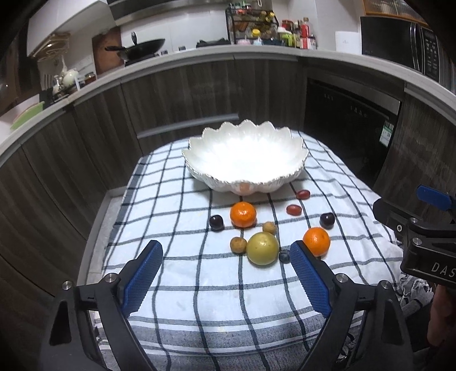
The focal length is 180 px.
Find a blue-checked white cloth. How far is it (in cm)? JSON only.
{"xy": [211, 311], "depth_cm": 19.5}
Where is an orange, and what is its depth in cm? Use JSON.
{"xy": [315, 239], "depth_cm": 22.4}
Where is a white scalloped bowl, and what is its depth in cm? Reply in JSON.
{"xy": [244, 159], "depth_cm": 44.7}
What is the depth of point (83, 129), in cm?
73.3
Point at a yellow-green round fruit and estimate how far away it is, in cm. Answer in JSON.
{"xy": [262, 245], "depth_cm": 22.4}
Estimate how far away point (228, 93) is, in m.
0.801
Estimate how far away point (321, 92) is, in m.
0.665
